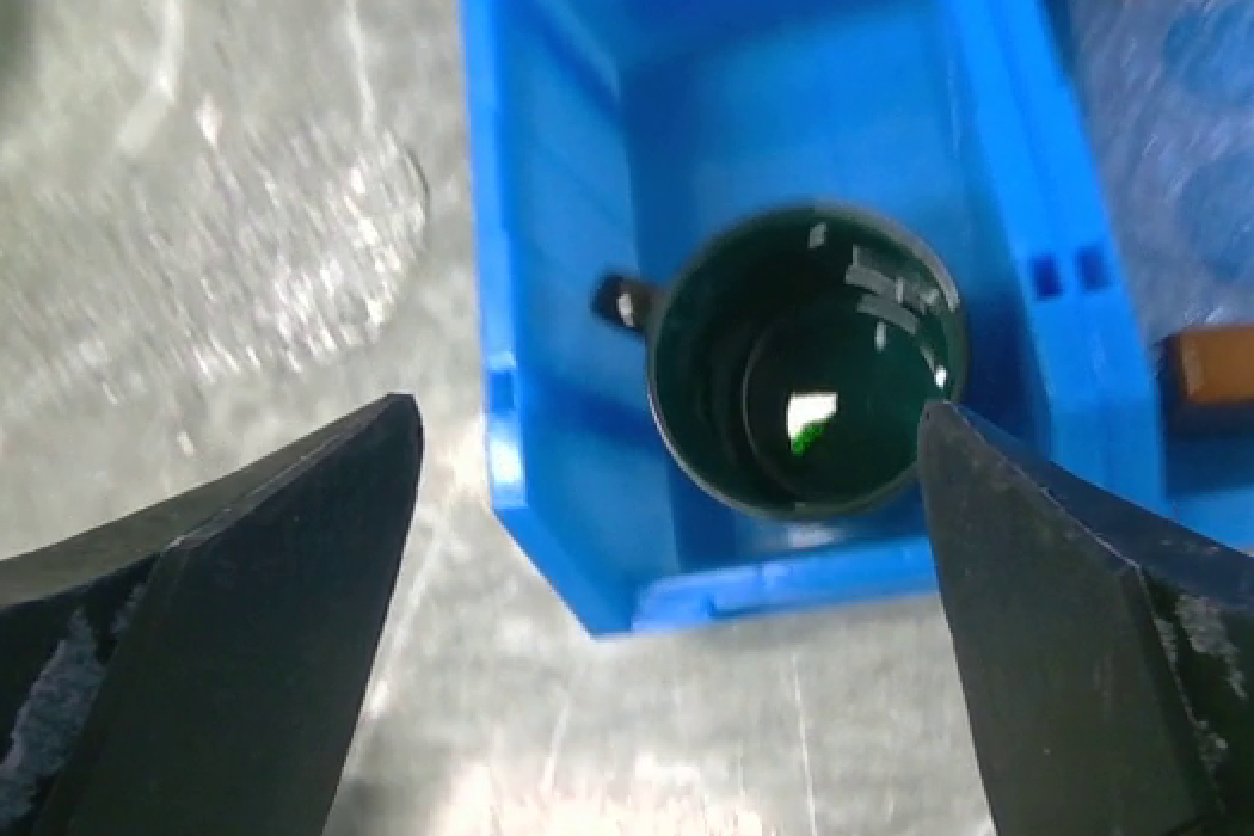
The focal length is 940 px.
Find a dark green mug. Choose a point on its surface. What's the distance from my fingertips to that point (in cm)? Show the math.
Where the fingertips would meet: pixel (664, 420), depth ≈ 14.9 cm
Dark green mug: pixel (806, 337), depth ≈ 33.1 cm
Ahead = object depth - fingertip depth = 33.1 - 14.9 = 18.2 cm
Right of the fingertips ≈ 4.3 cm
Down from the fingertips ≈ -0.6 cm
Straight-line distance = √(ahead² + right² + down²) = √(18.2² + 4.3² + (-0.6)²) = 18.7 cm
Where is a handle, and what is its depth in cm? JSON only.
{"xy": [624, 302], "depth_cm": 29.0}
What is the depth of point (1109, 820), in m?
0.080
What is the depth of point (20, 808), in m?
0.066
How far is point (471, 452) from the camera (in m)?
0.376
